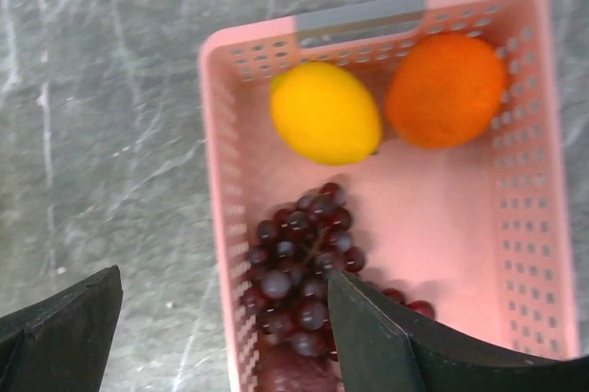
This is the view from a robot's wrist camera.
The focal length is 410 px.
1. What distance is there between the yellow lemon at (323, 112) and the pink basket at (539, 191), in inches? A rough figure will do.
6 inches
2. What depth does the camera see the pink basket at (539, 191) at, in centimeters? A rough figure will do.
25 centimeters
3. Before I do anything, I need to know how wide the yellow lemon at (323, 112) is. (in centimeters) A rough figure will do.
7 centimeters
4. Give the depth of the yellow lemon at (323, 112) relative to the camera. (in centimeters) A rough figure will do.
28 centimeters
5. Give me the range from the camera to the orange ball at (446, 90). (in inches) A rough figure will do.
10 inches
